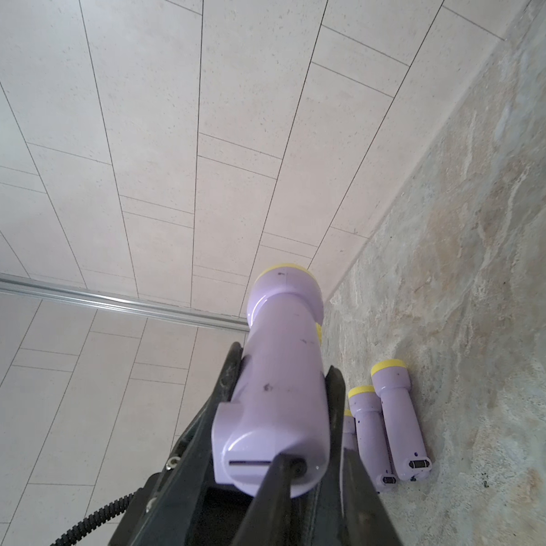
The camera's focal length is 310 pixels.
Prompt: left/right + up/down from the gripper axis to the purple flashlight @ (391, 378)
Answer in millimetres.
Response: 95 millimeters to the right and 172 millimeters down

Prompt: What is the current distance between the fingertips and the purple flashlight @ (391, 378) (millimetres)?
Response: 303 millimeters

